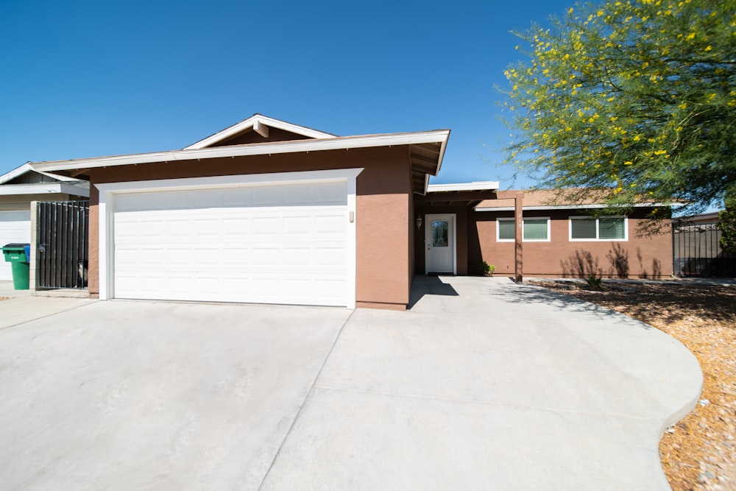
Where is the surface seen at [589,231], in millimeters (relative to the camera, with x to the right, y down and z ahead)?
(8462, -535, 10430)

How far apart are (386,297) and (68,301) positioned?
6742 mm

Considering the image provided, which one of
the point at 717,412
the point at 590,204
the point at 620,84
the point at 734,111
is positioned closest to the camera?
the point at 717,412

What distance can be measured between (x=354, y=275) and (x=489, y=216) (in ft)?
25.8

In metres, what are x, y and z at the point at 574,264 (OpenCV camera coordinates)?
(7.89, 0.73, 10.42)

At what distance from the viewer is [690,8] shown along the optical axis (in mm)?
3867

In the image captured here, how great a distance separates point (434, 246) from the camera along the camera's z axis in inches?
426

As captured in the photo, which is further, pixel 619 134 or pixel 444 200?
pixel 444 200

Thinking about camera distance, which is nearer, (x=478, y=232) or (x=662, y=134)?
(x=662, y=134)

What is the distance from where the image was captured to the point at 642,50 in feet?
14.3

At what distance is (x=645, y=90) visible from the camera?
162 inches

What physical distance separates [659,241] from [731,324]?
7779 millimetres

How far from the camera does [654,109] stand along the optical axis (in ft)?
13.9

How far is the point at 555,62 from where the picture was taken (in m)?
5.16

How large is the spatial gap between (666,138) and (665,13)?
1.92m

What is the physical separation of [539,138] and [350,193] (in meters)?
3.84

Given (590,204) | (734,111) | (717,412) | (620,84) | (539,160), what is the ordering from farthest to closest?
(590,204) → (539,160) → (620,84) → (734,111) → (717,412)

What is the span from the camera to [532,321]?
451 centimetres

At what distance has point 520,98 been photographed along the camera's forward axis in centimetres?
581

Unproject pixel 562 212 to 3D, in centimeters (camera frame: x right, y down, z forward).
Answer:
(740, -126, 1037)

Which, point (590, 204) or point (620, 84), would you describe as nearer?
point (620, 84)

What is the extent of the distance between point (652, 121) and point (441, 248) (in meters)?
6.94

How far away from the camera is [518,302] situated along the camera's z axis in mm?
5926
